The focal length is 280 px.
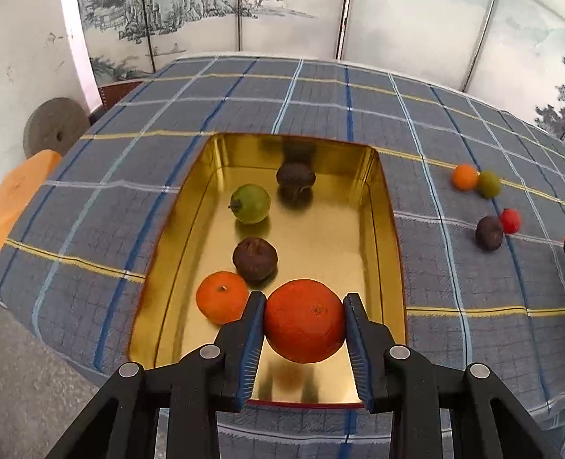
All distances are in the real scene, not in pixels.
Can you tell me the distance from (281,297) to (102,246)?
0.226m

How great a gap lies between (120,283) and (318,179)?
227 mm

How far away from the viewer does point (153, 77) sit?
1.621ft

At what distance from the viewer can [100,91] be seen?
1.265 meters

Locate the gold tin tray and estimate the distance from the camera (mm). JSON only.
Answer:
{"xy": [385, 212], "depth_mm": 221}

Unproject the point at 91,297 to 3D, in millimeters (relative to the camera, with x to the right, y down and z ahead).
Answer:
(-179, 62, 205)

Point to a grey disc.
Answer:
(54, 130)

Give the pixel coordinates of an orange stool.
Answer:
(17, 194)

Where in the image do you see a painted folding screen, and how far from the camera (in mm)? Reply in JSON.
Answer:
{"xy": [391, 2], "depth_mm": 603}

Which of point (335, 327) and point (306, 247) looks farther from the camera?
point (306, 247)

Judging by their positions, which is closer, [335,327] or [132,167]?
[335,327]

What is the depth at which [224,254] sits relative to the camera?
0.779 ft

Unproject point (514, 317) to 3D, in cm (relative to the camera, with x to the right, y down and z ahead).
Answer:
(23.1, 9.0, 19.1)

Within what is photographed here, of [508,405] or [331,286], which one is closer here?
[508,405]

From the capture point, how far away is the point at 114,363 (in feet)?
0.563

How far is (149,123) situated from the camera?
37.3cm

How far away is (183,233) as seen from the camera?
0.758 feet

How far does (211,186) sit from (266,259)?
0.380 feet

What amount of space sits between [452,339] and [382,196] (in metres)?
0.142

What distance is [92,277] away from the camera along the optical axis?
0.217 metres

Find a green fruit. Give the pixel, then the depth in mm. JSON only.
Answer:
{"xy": [251, 203], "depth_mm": 235}

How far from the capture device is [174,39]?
99.9cm
